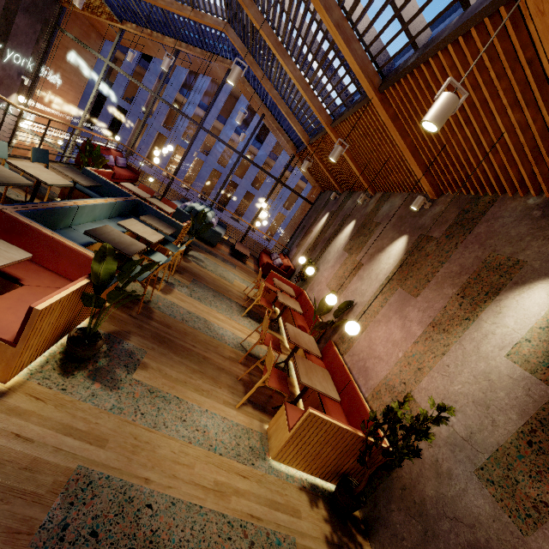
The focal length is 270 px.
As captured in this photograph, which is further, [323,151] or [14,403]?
[323,151]

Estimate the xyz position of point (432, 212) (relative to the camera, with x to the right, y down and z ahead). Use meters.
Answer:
(2.84, -1.12, 4.92)

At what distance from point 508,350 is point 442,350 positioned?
2.31 feet

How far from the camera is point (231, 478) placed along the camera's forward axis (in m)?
2.67

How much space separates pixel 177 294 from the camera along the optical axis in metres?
5.21

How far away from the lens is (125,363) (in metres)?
3.13

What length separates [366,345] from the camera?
461 centimetres

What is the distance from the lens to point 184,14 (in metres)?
8.18

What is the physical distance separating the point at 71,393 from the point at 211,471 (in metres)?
1.48

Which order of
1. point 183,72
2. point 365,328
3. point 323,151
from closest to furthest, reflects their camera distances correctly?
1. point 365,328
2. point 323,151
3. point 183,72

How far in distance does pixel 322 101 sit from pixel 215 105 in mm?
23912

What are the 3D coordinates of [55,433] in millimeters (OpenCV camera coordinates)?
(-1717, 1247, 2150)

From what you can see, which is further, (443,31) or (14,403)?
(443,31)

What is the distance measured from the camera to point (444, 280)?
12.8 feet

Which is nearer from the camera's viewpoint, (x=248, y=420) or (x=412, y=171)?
(x=248, y=420)

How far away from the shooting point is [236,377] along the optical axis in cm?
409

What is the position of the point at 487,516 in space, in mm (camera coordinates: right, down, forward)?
(1741, 1979, 2242)

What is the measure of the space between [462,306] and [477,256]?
751mm

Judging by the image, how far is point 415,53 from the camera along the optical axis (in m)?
3.52

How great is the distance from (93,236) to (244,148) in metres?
9.82

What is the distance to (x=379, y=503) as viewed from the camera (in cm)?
306

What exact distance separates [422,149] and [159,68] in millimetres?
29273

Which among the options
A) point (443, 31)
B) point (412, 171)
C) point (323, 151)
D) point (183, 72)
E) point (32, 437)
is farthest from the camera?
point (183, 72)
